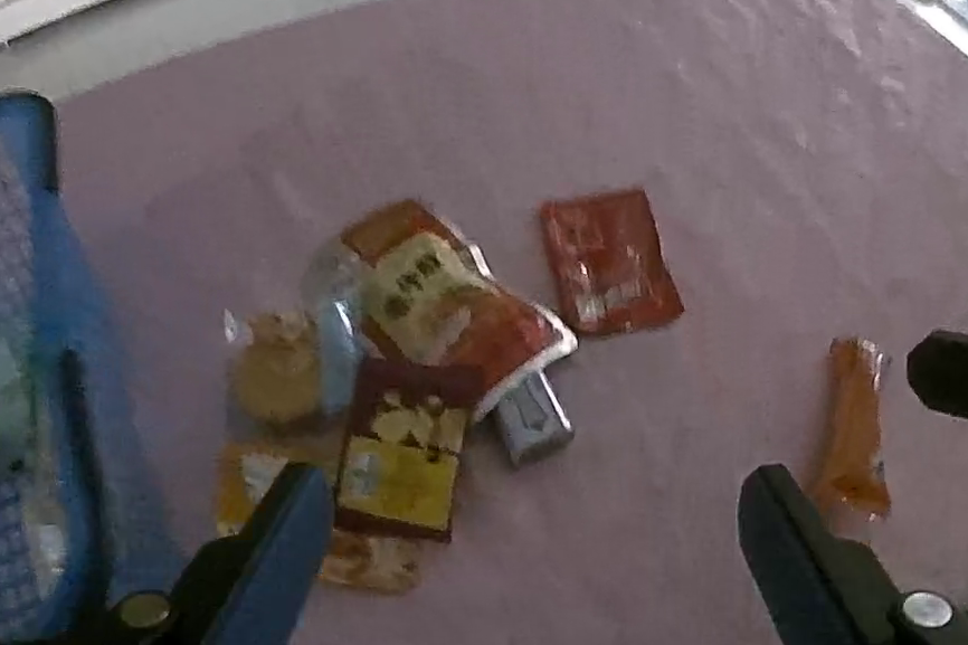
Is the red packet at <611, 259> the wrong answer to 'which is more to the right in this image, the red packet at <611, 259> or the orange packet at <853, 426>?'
yes
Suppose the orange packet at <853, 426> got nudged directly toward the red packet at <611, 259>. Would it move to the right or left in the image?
left
